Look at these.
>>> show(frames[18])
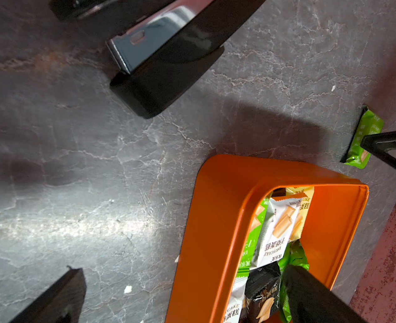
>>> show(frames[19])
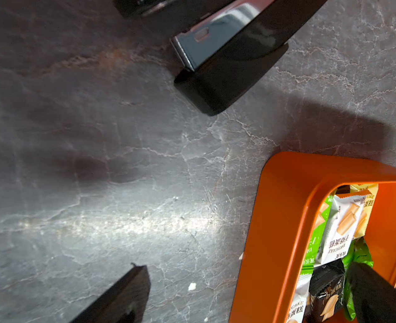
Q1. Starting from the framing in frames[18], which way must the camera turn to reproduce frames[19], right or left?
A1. left

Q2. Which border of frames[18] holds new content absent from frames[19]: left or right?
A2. right

